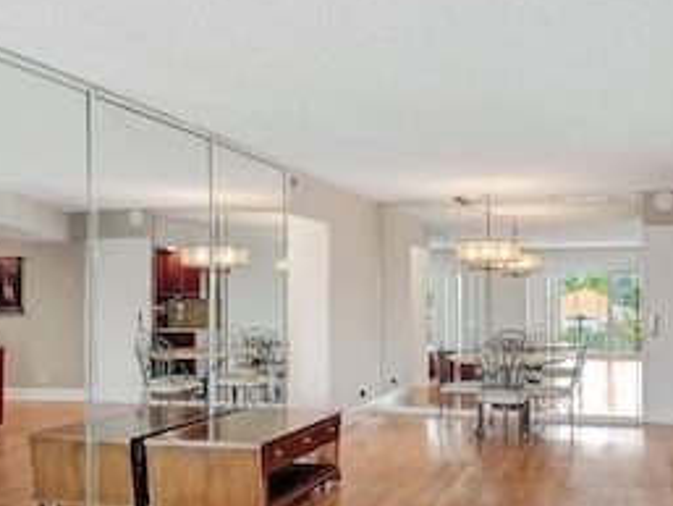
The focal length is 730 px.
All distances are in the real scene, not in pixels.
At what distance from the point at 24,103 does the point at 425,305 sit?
7.52 m

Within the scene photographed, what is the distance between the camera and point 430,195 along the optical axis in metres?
8.34

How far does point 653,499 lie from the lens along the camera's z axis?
460cm

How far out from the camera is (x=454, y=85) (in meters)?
4.05

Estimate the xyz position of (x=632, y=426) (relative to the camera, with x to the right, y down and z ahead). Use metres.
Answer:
(3.22, 1.88, 7.40)

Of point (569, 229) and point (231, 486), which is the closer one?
point (231, 486)

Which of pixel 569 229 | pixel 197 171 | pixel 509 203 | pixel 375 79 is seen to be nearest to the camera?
pixel 375 79

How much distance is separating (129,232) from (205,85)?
3.33 ft

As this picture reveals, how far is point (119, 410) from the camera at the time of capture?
4.41 m

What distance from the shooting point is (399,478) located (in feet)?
17.9

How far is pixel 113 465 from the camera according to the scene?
438cm

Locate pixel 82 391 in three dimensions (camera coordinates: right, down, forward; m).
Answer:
(-1.35, 0.78, 4.20)

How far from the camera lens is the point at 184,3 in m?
3.10

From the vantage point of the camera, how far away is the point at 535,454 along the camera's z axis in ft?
20.1

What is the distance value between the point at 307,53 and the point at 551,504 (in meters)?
3.17

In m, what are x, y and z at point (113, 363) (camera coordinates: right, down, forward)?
(-1.24, 0.65, 4.39)

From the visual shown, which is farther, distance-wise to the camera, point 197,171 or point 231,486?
point 197,171

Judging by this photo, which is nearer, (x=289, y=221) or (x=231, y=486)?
(x=231, y=486)

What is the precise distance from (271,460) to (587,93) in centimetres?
285

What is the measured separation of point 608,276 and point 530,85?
11.7 metres

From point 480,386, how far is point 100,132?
4.32 metres

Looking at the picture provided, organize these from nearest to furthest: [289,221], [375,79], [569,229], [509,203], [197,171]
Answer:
[375,79] → [197,171] → [289,221] → [509,203] → [569,229]

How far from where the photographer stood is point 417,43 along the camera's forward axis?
341 cm
